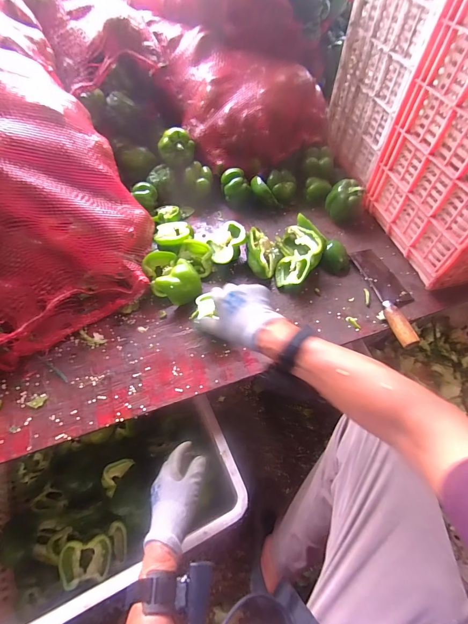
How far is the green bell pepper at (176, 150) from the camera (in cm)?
72.9
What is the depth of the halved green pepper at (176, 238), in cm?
67.2
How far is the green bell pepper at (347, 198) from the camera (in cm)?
72.5
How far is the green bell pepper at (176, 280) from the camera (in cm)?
60.8
